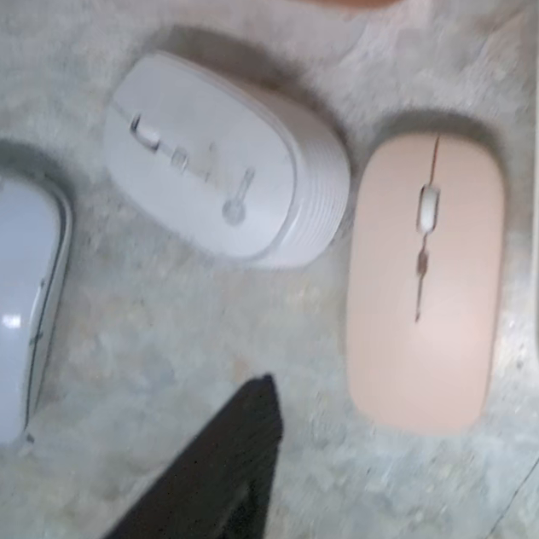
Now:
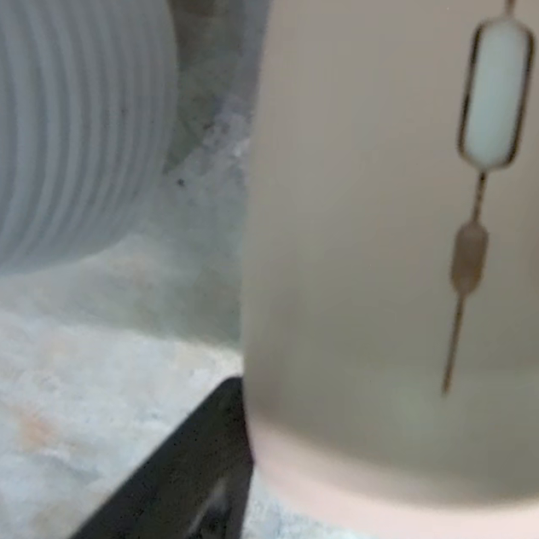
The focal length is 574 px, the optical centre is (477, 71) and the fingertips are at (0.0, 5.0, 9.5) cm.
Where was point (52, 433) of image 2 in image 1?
[246, 369]
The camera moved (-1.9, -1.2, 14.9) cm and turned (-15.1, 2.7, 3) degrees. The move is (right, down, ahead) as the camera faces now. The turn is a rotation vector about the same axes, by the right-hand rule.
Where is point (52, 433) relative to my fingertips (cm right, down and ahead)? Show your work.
Same point in image 1: (246, 369)
Lens distortion: small
Corrected for the turn = (246, 369) rotated by (15.1, -2.7, -3) degrees = (249, 211)
Disparity in y = 211 - 433 = -222 px
Pixels from centre = 211 - 71 = 140 px
Depth = (focal length × move down - pixels from centre × move ahead) / disparity = (574 × (-1.2) - 140 × 14.9) / (-222) = (-688.8 - 2086) / (-222) = -2774.8 / (-222) = 12.5 cm
Right of the camera ≈ -9.3 cm
Down from the camera ≈ 7.4 cm
Offset = (right, down, depth) - fingertips = (-9.3, 7.4, 12.5) - (0.0, 5.0, 9.5) = (-9.3, 2.4, 3.0) cm
Between the fingers? no
